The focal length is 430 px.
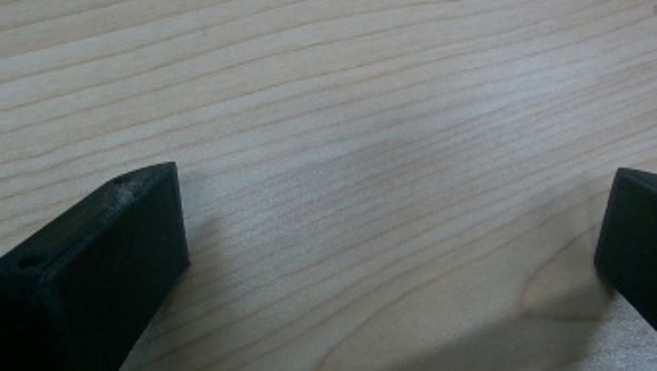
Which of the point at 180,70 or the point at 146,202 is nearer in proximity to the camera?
the point at 146,202

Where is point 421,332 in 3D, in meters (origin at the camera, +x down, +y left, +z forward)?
(0.031, -0.020, 0.091)

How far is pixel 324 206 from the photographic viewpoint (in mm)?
103

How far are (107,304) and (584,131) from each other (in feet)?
0.37

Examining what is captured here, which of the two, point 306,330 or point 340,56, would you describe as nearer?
point 306,330

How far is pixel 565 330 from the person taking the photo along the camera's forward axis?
0.09 meters

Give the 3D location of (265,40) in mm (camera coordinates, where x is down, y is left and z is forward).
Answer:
(-42, 18, 123)

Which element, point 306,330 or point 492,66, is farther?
point 492,66

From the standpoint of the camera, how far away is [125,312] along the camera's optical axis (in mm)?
72

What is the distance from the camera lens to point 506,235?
0.10 m

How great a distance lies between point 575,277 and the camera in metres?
0.09

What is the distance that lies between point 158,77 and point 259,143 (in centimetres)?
3.6

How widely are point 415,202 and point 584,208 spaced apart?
0.04 meters

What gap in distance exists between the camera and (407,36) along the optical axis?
12.1cm

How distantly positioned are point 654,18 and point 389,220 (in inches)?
4.04

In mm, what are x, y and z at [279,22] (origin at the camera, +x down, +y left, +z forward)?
(-48, 14, 125)

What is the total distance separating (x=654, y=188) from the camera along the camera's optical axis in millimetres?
68

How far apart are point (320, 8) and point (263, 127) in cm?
4.3

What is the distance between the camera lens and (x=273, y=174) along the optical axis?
10.7 centimetres

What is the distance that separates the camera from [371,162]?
10.6 centimetres
